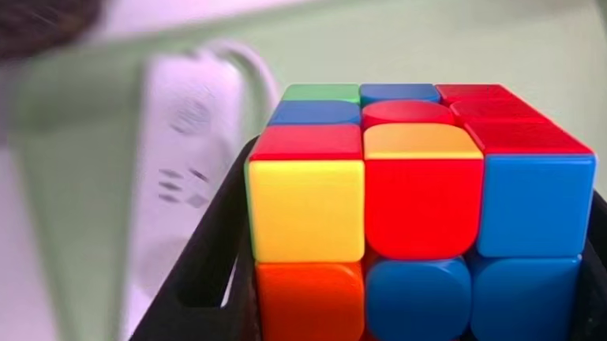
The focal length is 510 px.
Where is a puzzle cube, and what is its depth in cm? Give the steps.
Position in the image: (418, 295)
Opposite edges: (366, 302), (470, 304)
Span in the image = sqrt((470 - 366)^2 + (304 - 302)^2) = 104 px
Actual span ≈ 1.9 cm
Depth = focal length * actual span / span in the image = 510 * 1.9 / 104 = 9.3 cm
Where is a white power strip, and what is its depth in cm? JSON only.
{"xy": [193, 84], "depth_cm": 27.5}
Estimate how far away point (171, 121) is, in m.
0.27
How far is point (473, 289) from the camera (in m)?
0.09
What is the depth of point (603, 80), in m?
0.35
